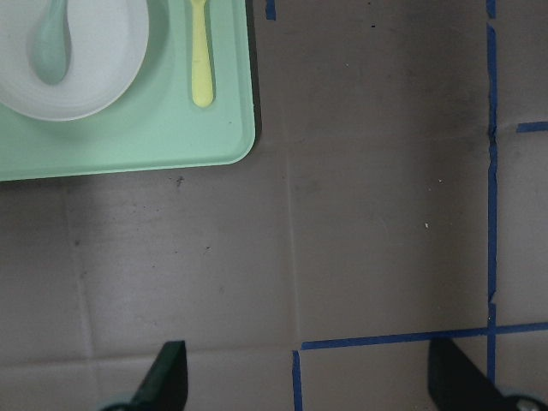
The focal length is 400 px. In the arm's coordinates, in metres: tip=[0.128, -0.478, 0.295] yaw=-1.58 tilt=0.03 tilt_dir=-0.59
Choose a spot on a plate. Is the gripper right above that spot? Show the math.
Plate: pixel (109, 29)
Going straight down, the gripper lands at: (284, 237)
Error right in the image ~ -0.180 m
Error up in the image ~ 0.226 m
Image right, in the arm's axes = (cos(yaw), sin(yaw)) = (cos(-1.58), sin(-1.58)) = (-0.009, -1.000)
Image up, in the arm's axes = (-sin(yaw), cos(yaw)) = (1.000, -0.009)
Move = error right * image right + error up * image up = -0.180 * (-0.009, -1.000) + 0.226 * (1.000, -0.009) = (0.228, 0.178) m
Target = tip + move = (0.128, -0.478) + (0.228, 0.178) = (0.356, -0.300) m
Length of the move = sqrt(0.228**2 + 0.178**2) = 0.289 m
Lined up (within 0.02 m)? 0.289 >= 0.02, so no
